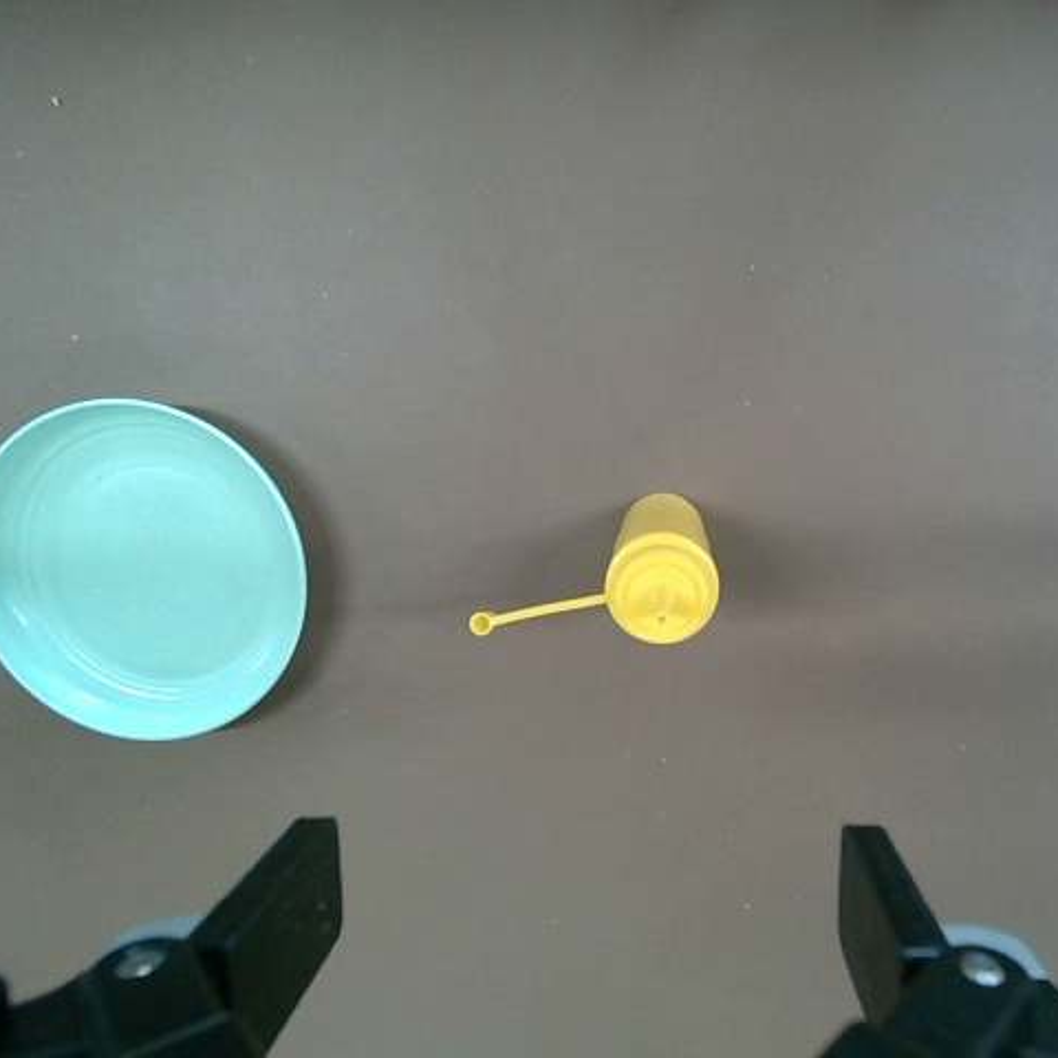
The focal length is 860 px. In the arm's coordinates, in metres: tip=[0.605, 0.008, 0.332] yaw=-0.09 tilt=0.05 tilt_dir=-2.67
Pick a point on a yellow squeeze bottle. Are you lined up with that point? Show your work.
Yellow squeeze bottle: at (660, 596)
Spot straight below the gripper: (640, 616)
Error right in the image ≈ 0.008 m
Error up in the image ≈ 0.009 m
Image right, in the arm's axes = (cos(yaw), sin(yaw)) = (cos(-0.09), sin(-0.09)) = (0.996, -0.090)
Image up, in the arm's axes = (-sin(yaw), cos(yaw)) = (0.090, 0.996)
Move = error right × image right + error up × image up = 0.008 × (0.996, -0.090) + 0.009 × (0.090, 0.996) = (0.009, 0.008) m
New position = tip + move = (0.605, 0.008) + (0.009, 0.008) = (0.614, 0.016) m
Length of the move = √(0.009² + 0.008²) = 0.012 m
Lined up (within 0.02 m)? 0.012 < 0.02, so yes
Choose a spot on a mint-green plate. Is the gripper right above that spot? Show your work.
Mint-green plate: at (135, 560)
Spot straight below the gripper: (640, 616)
Error right in the image ≈ -0.306 m
Error up in the image ≈ -0.003 m
Image right, in the arm's axes = (cos(yaw), sin(yaw)) = (cos(-0.09), sin(-0.09)) = (0.996, -0.090)
Image up, in the arm's axes = (-sin(yaw), cos(yaw)) = (0.090, 0.996)
Move = error right × image right + error up × image up = -0.306 × (0.996, -0.090) + (-0.003) × (0.090, 0.996) = (-0.305, 0.025) m
New position = tip + move = (0.605, 0.008) + (-0.305, 0.025) = (0.300, 0.033) m
Length of the move = √((-0.305)² + 0.025²) = 0.306 m
Lined up (within 0.02 m)? 0.306 ≥ 0.02, so no
